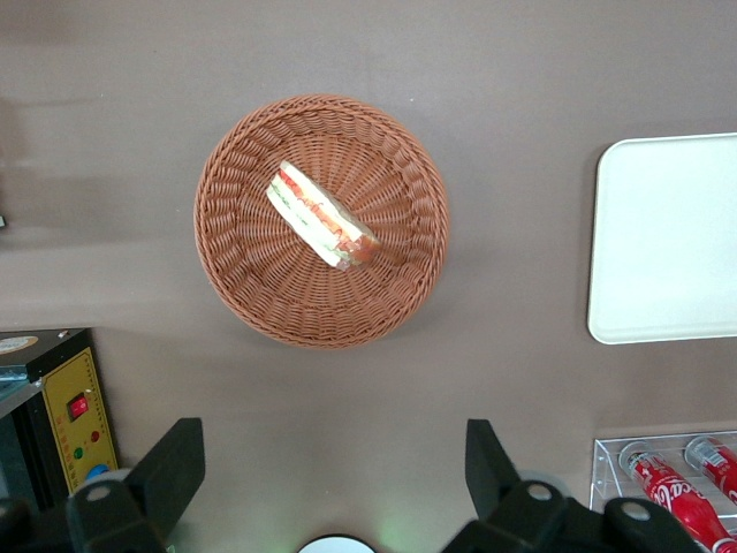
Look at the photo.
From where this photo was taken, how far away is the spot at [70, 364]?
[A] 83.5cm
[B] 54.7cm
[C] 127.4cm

[B]

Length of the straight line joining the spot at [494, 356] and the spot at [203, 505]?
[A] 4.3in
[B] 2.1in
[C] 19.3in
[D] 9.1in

[C]

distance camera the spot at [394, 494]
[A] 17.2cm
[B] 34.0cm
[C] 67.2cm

[C]

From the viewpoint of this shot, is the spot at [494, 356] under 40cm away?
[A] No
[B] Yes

[A]

